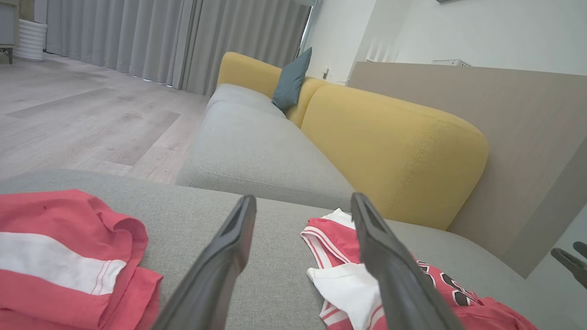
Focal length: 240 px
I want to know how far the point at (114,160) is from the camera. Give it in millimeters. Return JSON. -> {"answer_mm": 1170}
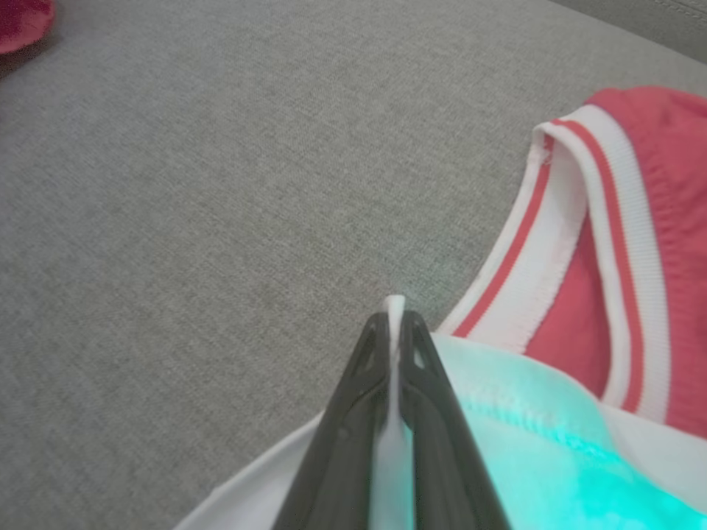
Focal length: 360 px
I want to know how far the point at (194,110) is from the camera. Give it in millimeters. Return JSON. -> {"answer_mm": 155}
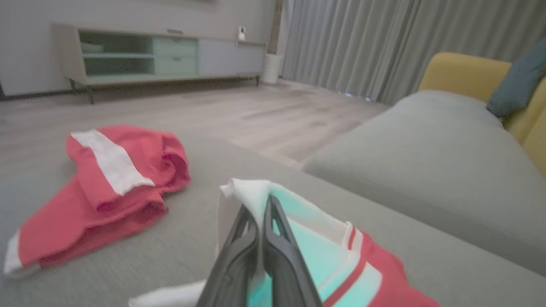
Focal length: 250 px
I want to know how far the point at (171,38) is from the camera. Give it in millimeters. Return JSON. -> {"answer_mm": 2152}
